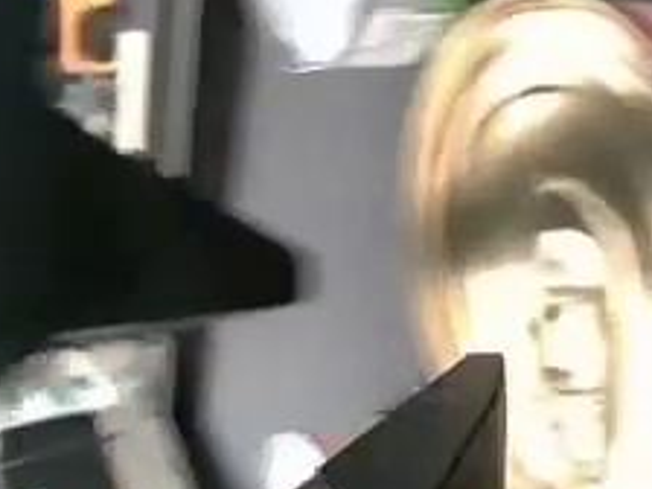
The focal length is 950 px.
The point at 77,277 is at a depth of 180 millimeters.
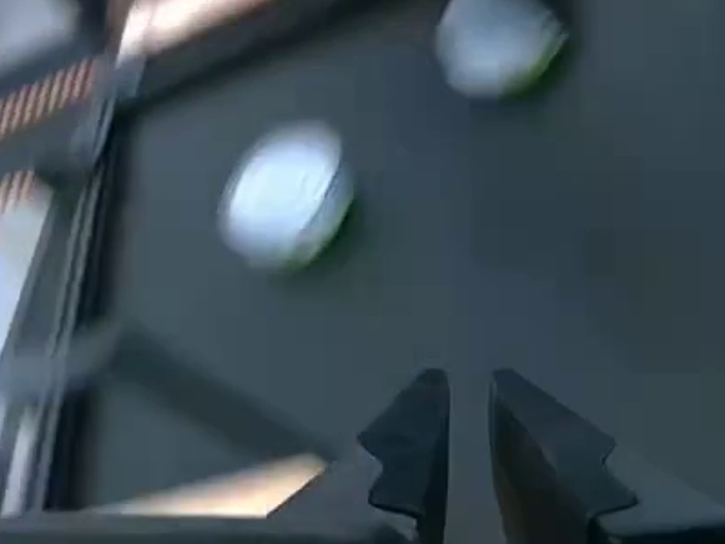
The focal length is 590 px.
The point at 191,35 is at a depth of 594 millimeters.
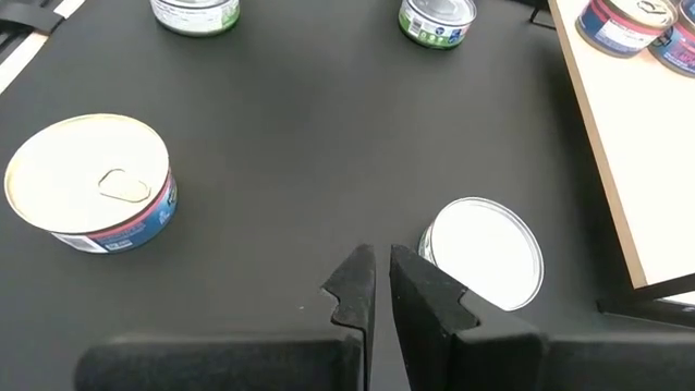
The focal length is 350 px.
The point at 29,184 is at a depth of 201 millimeters.
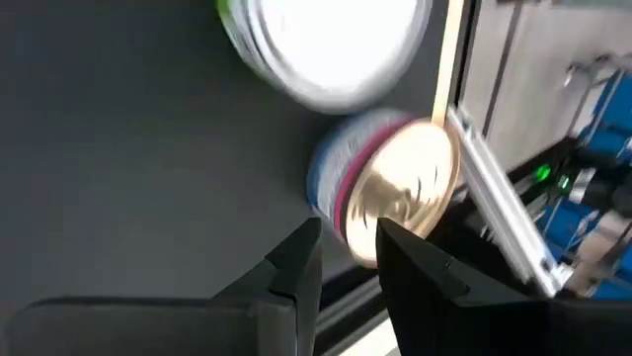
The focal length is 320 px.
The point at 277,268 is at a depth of 71 millimeters.
